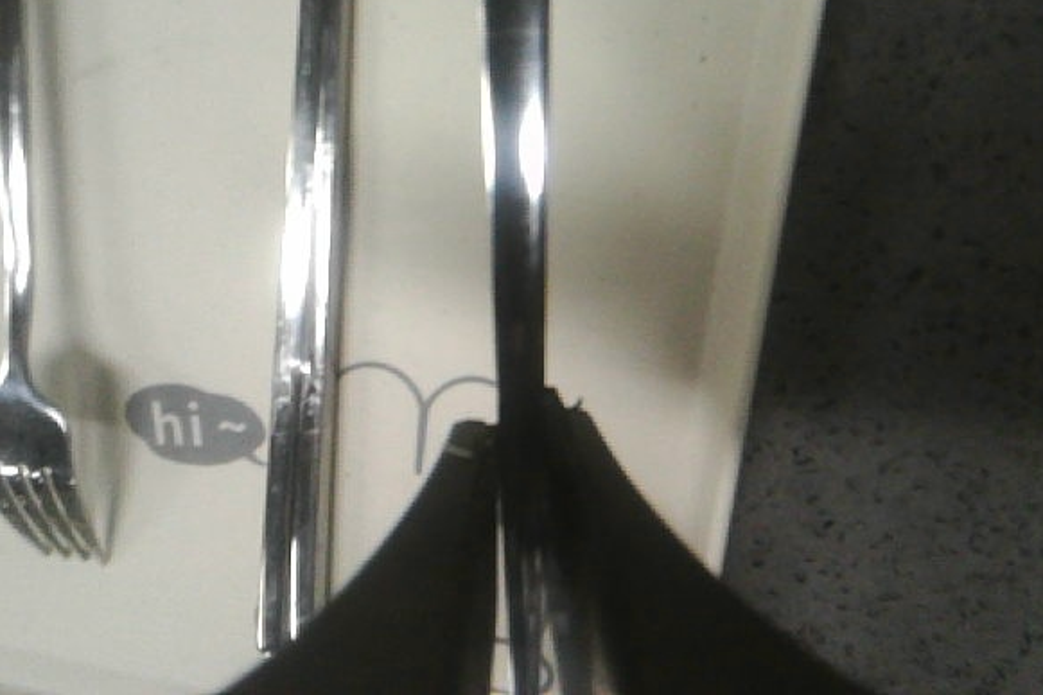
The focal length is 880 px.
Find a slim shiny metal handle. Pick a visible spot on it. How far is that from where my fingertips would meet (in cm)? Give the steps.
Where the fingertips would meet: at (532, 486), depth ≈ 11.7 cm
Slim shiny metal handle: at (306, 367), depth ≈ 18.6 cm
Ahead = object depth - fingertip depth = 18.6 - 11.7 = 6.9 cm
Right of the fingertips ≈ -4.6 cm
Down from the fingertips ≈ -0.6 cm
Straight-line distance = sqrt(ahead^2 + right^2 + down^2) = sqrt(6.9^2 + (-4.6)^2 + (-0.6)^2) = 8.3 cm
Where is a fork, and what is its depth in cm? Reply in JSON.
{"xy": [15, 433], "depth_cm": 18.4}
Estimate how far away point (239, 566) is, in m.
0.200
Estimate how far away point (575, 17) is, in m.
0.163
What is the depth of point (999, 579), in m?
0.173
